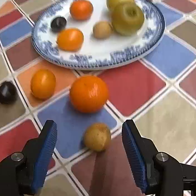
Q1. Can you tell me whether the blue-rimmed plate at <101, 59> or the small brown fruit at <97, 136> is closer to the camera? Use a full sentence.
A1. Checking the blue-rimmed plate at <101, 59> against the small brown fruit at <97, 136>, the one with less depth is the small brown fruit.

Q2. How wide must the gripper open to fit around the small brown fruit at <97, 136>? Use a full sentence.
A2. Edge to edge, the small brown fruit at <97, 136> spans 2.4 cm.

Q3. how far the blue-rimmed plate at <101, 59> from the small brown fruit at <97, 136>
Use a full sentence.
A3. The direct distance between the blue-rimmed plate at <101, 59> and the small brown fruit at <97, 136> works out to 10.1 cm.

